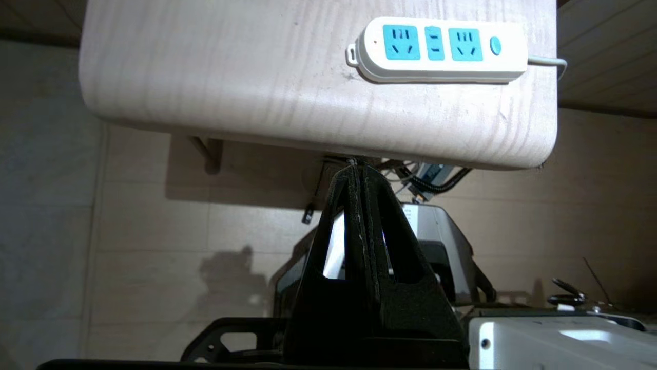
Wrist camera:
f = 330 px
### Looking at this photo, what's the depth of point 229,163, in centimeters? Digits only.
108.1

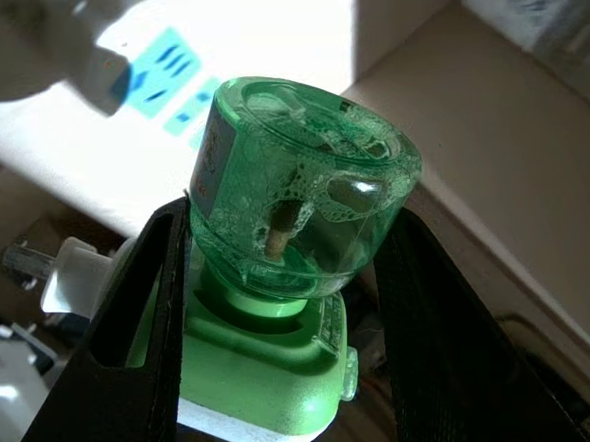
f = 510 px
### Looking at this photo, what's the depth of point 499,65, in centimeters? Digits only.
38.2

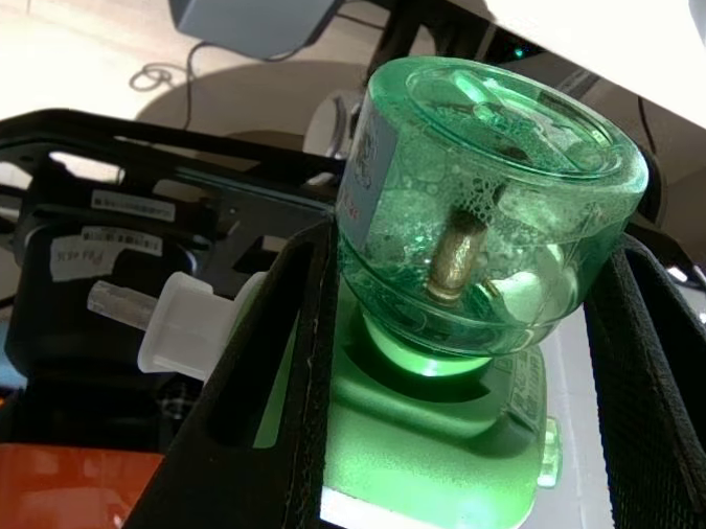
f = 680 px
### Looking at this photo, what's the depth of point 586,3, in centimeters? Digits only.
17.0

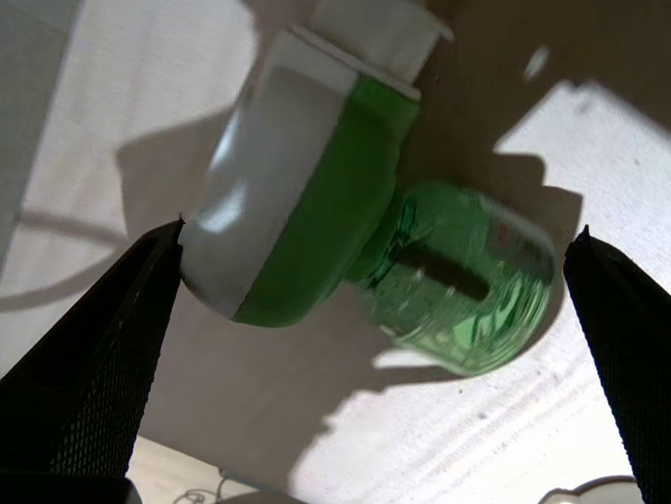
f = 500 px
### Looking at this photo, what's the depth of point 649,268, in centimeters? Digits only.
15.8

